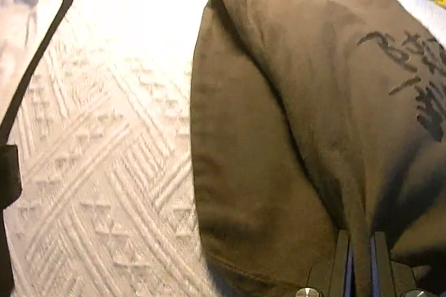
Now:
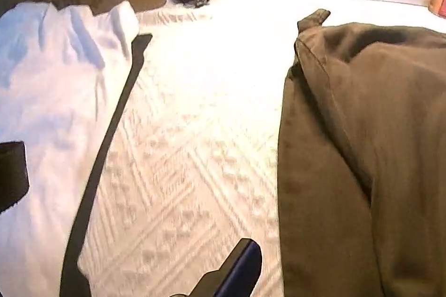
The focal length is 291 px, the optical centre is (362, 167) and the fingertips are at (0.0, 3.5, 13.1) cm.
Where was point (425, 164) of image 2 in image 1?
[335, 68]
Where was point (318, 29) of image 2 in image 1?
out of view
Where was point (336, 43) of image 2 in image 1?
out of view
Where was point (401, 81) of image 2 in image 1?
[313, 8]
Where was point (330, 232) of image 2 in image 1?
[242, 126]
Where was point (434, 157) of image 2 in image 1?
[345, 64]
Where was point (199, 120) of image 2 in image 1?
[121, 42]
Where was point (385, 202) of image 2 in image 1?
[297, 92]
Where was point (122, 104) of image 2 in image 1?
[50, 36]
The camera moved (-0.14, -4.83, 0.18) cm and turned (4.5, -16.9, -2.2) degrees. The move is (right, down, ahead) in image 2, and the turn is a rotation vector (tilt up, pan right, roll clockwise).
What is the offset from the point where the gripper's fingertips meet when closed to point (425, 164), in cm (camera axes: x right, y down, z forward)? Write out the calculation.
Match in image 1: (335, 68)
Lens distortion: small
With the camera's turn undone = (335, 68) rotated by (-4.5, 16.9, 2.2) degrees = (425, 92)
Disparity in y = 92 - 164 = -72 px
Pixels from centre = 92 - 167 = -75 px
Depth = (focal length * move down - pixels from centre * move ahead) / disparity = (291 * (-4.83) - (-75) * 0.18) / (-72) = (-1405.53 - (-13.5)) / (-72) = -1392.03 / (-72) = 19.3 cm
Right of the camera = (x - centre x) * depth / focal length = (425 - 362) * 19.3 / 291 = 4.2 cm
Down from the camera = (y - centre y) * depth / focal length = (164 - 167) * 19.3 / 291 = -0.2 cm
Offset = (right, down, depth) - fingertips = (4.2, -0.2, 19.3) - (0.0, 3.5, 13.1) = (4.2, -3.7, 6.2) cm
Would the fingertips close on that exact spot? no
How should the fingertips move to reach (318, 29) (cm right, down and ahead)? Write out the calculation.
Match in image 1: out of view, so can't triangulate
Estimated depth ~ 23.3 cm
Right of the camera ~ -3.9 cm
Down from the camera ~ -12.1 cm
Offset = (right, down, depth) - fingertips = (-3.9, -12.1, 23.3) - (0.0, 3.5, 13.1) = (-3.9, -15.6, 10.2) cm
Would the fingertips close on that exact spot? no
